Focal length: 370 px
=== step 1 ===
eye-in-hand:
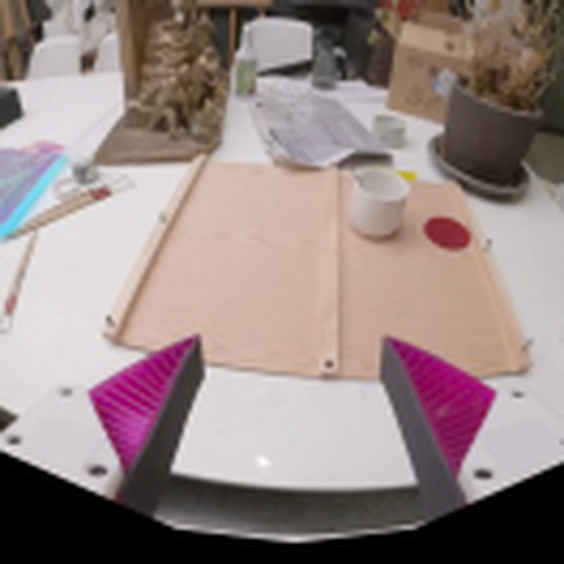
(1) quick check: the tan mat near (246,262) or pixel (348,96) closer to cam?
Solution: the tan mat near (246,262)
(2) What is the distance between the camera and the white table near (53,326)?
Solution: 44.9 cm from the camera.
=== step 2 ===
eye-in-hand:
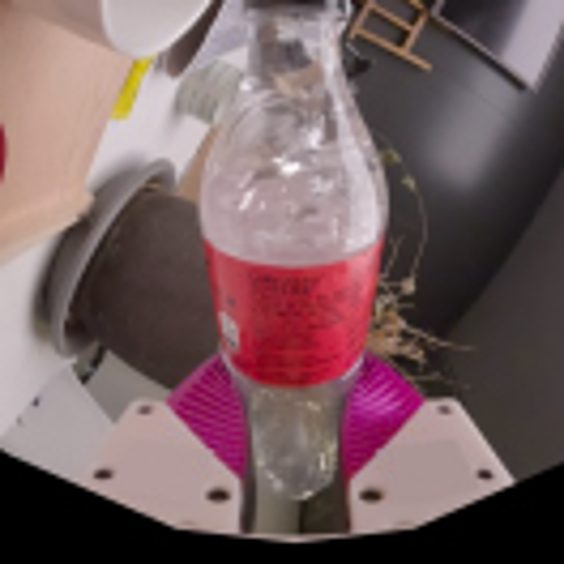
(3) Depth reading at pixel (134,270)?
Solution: Depth: 33.9 cm.
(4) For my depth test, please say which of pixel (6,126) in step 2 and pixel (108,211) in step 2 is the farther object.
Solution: Probably pixel (108,211) in step 2.
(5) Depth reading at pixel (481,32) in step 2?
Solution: 167.3 cm from the camera.
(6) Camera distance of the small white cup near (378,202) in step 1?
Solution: The camera is 53.9 cm from the small white cup near (378,202) in step 1.
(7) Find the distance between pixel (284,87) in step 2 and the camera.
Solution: 7.6 cm from the camera.
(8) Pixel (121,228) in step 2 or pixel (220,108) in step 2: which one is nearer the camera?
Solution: That's pixel (121,228) in step 2.
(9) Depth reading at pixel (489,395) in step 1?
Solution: Roughly 10.2 cm.
